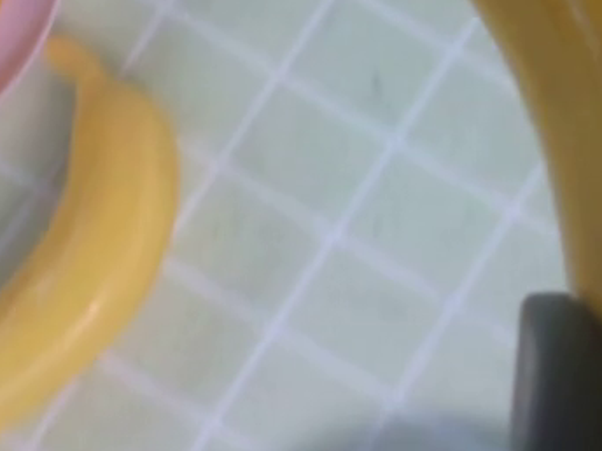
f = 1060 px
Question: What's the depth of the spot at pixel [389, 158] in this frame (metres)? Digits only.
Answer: 0.38

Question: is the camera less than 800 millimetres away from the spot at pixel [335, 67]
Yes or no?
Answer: Yes

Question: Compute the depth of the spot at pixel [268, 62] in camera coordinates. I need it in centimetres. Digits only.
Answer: 38

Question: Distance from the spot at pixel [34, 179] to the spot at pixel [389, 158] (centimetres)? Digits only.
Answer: 13

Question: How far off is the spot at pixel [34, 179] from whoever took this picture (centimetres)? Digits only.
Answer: 38

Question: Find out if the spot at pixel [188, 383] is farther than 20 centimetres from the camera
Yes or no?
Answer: Yes

